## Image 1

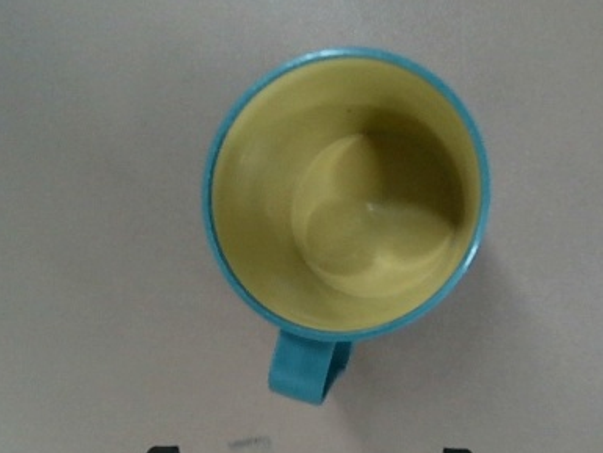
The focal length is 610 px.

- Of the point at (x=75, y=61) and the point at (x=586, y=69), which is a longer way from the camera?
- the point at (x=75, y=61)
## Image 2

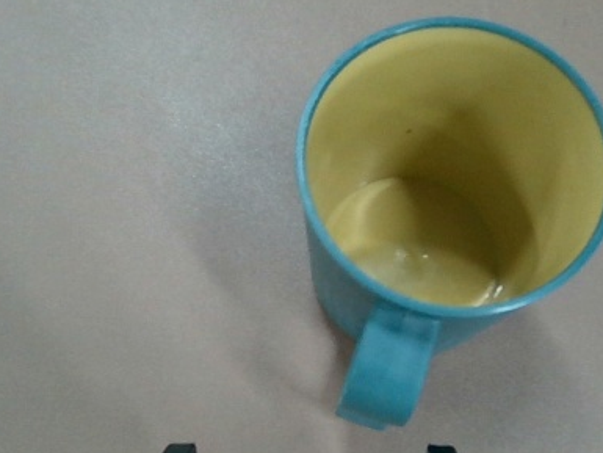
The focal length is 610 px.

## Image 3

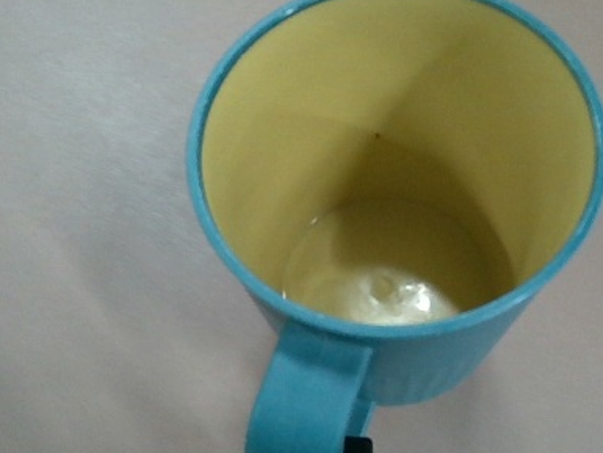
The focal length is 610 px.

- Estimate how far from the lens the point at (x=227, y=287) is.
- about 23.1 cm
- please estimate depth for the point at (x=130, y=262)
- about 23.2 cm
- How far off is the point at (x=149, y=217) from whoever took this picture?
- about 24.0 cm
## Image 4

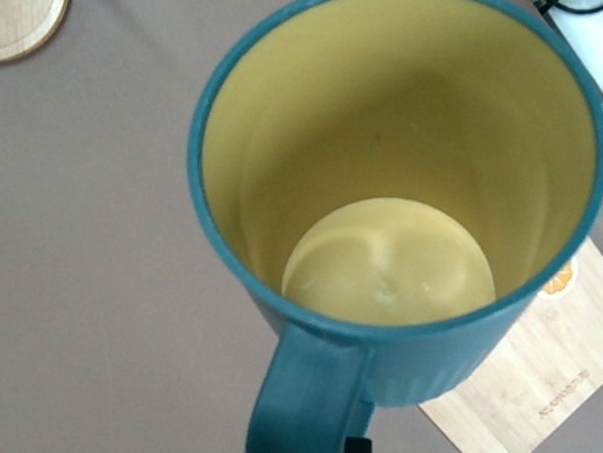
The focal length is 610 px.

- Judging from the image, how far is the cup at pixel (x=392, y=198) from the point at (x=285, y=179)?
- about 4.5 cm
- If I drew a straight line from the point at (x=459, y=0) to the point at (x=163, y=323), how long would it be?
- about 45.9 cm
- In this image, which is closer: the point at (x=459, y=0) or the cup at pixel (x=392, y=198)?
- the point at (x=459, y=0)
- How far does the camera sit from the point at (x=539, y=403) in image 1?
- about 24.6 cm
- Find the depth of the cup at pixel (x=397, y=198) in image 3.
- about 20.9 cm
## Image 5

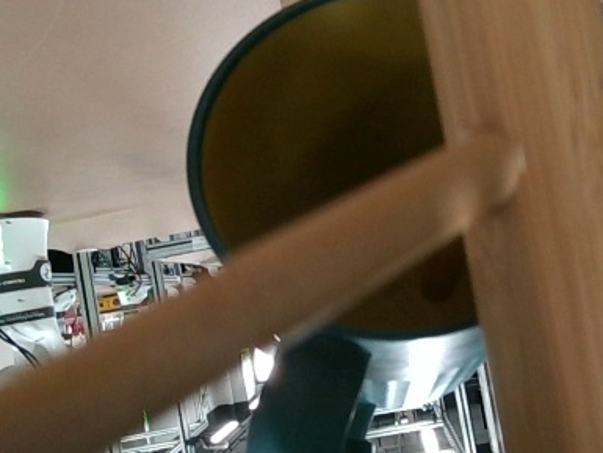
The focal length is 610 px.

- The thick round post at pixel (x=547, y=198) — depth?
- about 7.3 cm
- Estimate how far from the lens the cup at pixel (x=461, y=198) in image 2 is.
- about 24.8 cm
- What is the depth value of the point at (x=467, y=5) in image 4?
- about 14.1 cm
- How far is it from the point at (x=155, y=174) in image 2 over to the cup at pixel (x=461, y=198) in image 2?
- about 12.6 cm
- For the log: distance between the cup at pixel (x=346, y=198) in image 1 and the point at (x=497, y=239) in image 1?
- about 6.7 cm
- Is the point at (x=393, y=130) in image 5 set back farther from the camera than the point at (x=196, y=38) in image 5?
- no
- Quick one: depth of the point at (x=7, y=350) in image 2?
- about 23.4 cm
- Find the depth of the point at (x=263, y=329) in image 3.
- about 22.5 cm
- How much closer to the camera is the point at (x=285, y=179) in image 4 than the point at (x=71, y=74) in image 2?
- 9.4 cm
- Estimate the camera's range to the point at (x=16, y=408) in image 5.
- about 6.1 cm
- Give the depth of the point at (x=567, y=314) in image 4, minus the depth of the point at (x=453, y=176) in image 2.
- 35.3 cm
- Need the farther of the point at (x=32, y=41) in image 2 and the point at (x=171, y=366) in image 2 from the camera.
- the point at (x=32, y=41) in image 2
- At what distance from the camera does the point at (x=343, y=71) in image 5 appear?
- about 16.1 cm
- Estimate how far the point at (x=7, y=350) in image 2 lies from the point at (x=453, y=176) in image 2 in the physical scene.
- about 18.4 cm
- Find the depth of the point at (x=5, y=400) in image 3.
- about 21.0 cm
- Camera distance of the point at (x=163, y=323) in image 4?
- about 54.9 cm
